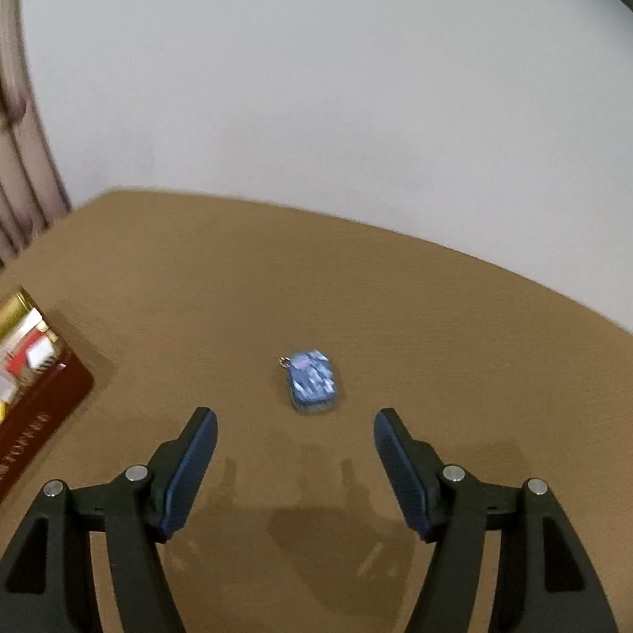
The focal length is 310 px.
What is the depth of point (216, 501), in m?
0.18
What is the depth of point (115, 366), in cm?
25.3
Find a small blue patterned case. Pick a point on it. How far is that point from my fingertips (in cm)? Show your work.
Where the fingertips would meet: at (298, 412), depth ~ 12.9 cm
Small blue patterned case: at (312, 382), depth ~ 21.5 cm
Forward = object depth - fingertip depth = 21.5 - 12.9 = 8.6 cm
Right of the fingertips ~ 1.0 cm
Down from the fingertips ~ 0.2 cm
Distance = sqrt(forward**2 + right**2 + down**2) = sqrt(8.6**2 + 1.0**2 + 0.2**2) = 8.7 cm
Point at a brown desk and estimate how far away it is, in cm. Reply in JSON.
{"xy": [449, 333], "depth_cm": 27.3}
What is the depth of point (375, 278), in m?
0.32
